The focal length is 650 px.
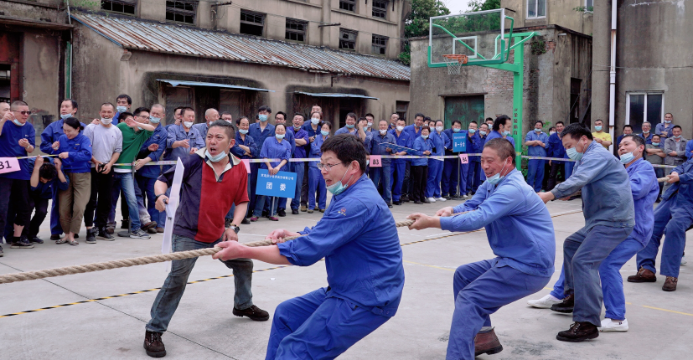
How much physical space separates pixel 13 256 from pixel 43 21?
48.9 ft

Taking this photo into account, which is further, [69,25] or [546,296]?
[69,25]

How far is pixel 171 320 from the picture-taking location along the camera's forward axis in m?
5.63

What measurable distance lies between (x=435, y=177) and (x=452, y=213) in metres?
10.7

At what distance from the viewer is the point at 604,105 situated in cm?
1762

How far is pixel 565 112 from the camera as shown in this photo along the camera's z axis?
19.6 meters

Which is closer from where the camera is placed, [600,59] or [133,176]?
[133,176]

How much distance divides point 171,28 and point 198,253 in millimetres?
22410

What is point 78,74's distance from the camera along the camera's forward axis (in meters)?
21.3

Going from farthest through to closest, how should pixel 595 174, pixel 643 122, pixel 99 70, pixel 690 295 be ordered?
pixel 99 70 → pixel 643 122 → pixel 690 295 → pixel 595 174

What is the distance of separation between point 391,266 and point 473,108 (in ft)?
58.9

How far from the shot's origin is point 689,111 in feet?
54.0

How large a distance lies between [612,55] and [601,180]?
1299cm

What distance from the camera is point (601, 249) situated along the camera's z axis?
5.63m

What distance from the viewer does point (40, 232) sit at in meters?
10.2

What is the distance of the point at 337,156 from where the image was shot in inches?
147

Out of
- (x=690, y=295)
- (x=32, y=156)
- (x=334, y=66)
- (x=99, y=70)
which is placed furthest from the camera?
(x=334, y=66)

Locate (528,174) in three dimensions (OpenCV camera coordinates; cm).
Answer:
(483, -15, 1708)

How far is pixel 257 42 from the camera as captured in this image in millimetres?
27335

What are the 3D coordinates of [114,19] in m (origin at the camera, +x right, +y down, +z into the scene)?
(-8.24, -5.70, 22.99)

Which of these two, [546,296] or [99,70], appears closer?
[546,296]

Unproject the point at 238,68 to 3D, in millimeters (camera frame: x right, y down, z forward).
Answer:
(-3937, -4080, 23557)

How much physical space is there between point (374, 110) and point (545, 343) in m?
24.9
